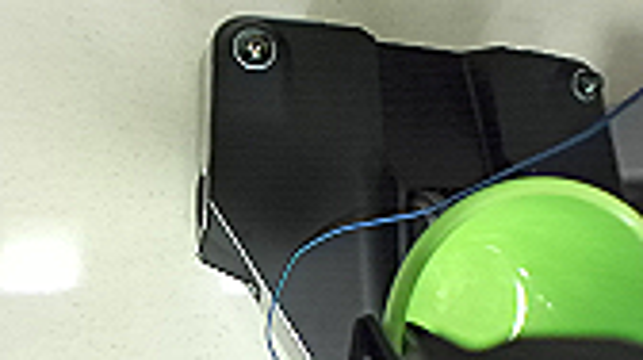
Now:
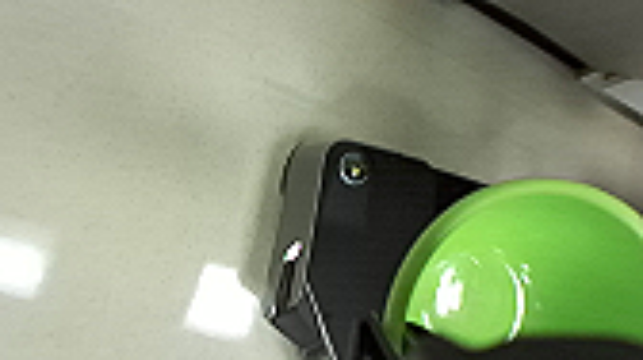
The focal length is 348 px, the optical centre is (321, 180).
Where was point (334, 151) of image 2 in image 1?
[225, 32]
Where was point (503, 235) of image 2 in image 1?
moved
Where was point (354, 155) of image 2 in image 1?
[251, 32]
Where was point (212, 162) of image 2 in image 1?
[127, 99]
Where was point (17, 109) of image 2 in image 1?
out of view
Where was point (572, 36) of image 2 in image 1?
out of view
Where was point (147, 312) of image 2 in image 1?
[91, 277]
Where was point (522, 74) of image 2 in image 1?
out of view
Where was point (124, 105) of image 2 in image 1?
[3, 50]
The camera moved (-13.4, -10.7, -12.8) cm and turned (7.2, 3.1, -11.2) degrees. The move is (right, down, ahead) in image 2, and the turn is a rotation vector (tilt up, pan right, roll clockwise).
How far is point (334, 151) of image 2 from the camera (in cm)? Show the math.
In image 1: (225, 32)
Lens distortion: small
With the camera's turn undone = (225, 32) rotated by (-7.2, -3.1, 11.2) degrees = (235, 63)
Shift in x = 235 - 334 = -99 px
Pixels from centre = 235 - 321 = -86 px
Depth = (focal length * move right - pixels from centre * move ahead) / shift = (348 * (-13.4) - (-86) * (-12.8)) / (-99) = (-4663.2 - 1100.8) / (-99) = -5764 / (-99) = 58.2 cm
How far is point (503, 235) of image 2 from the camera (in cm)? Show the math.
In image 1: it moved, so can't triangulate
Depth ≈ 15.9 cm
